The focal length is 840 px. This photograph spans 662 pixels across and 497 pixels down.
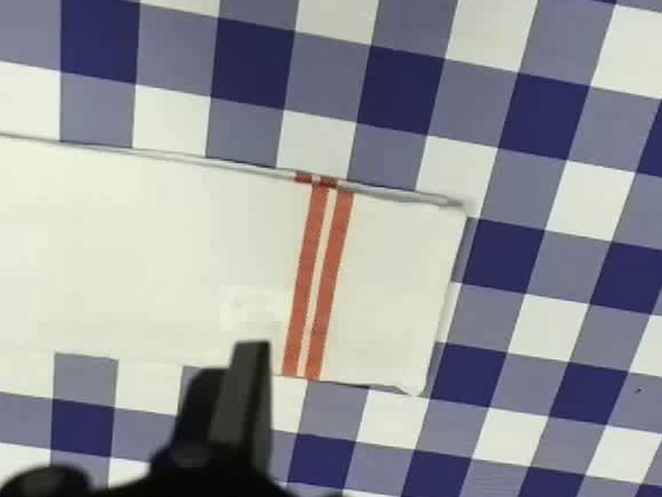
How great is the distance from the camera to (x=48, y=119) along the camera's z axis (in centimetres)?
46.6

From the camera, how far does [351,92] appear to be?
0.460 meters

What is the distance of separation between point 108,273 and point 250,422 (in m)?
0.394

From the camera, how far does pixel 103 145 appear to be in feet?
1.551

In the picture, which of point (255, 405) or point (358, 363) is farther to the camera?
point (358, 363)

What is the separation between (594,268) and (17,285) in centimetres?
34.8

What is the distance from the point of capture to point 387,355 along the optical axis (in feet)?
1.723

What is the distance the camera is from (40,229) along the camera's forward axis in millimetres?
488

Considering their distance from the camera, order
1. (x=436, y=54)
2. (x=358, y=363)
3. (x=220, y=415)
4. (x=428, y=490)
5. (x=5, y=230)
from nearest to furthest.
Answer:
(x=220, y=415) → (x=436, y=54) → (x=5, y=230) → (x=358, y=363) → (x=428, y=490)

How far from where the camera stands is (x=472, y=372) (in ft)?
1.769

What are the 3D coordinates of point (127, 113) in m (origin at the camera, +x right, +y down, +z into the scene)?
(-0.112, -0.074, 0.465)

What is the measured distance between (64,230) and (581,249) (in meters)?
0.306

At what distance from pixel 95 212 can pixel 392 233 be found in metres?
0.172

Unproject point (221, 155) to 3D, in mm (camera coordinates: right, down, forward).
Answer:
(-62, -52, 475)

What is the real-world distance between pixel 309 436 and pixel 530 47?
286mm

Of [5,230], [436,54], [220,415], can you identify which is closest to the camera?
[220,415]

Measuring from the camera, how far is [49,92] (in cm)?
46.0

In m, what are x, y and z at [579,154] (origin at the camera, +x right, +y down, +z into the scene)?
(0.141, -0.053, 0.475)

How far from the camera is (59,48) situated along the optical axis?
0.450 m

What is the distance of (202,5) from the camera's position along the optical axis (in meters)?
0.440

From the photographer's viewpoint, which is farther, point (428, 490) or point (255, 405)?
point (428, 490)

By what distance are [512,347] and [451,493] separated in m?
0.126

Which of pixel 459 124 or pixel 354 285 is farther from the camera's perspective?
pixel 354 285
